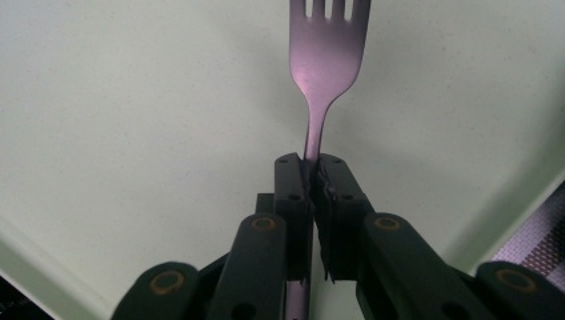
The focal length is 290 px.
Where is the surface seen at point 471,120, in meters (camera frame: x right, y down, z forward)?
(0.080, -0.017, 0.121)

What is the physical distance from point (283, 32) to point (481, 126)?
0.095 meters

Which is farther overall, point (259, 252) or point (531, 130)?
point (531, 130)

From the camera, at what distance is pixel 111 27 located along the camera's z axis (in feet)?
0.485

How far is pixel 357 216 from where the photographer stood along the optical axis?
75 millimetres

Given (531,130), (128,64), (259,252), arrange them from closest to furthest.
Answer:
(259,252) < (531,130) < (128,64)

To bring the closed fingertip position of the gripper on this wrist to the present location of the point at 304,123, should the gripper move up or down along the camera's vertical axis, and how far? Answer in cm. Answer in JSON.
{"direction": "up", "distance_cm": 2.6}

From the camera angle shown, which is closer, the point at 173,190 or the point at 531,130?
the point at 531,130

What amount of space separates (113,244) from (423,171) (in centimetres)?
16.4

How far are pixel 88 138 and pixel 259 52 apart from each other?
0.104 m

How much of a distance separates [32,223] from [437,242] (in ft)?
0.719

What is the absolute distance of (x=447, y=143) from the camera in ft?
0.407

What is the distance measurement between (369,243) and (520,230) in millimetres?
104

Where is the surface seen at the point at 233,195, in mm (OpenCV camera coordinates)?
(-24, 17, 144)

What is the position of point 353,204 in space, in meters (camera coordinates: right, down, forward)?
(0.019, 0.011, 0.074)

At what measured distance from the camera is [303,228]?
7.4cm

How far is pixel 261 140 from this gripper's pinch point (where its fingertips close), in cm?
3.7

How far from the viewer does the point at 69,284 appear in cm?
16.6

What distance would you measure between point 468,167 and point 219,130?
114 mm

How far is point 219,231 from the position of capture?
148mm

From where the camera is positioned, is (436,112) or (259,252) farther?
(436,112)

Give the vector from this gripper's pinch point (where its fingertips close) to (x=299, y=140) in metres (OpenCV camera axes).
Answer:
(-0.001, -0.018, 0.024)

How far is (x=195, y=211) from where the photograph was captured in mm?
149

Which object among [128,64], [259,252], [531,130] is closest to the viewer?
[259,252]

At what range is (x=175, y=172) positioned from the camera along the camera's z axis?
14.9cm

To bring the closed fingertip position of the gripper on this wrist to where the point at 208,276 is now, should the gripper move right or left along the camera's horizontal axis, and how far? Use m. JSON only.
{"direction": "left", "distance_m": 0.025}

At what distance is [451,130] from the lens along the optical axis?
0.123 m
